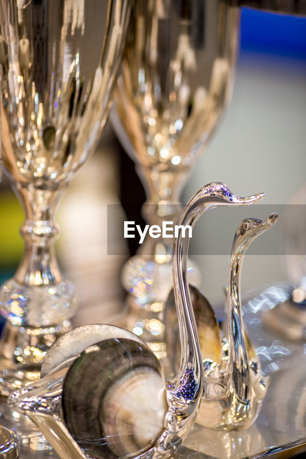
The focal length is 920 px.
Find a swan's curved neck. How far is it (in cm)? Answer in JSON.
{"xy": [182, 290], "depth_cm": 43.9}
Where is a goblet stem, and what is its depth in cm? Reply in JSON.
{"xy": [155, 257], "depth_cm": 60.1}
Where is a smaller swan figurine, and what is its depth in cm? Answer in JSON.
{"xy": [230, 353], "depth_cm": 44.7}
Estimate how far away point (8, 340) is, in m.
0.525
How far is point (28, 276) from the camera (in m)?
0.522
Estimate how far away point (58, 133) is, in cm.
49.5
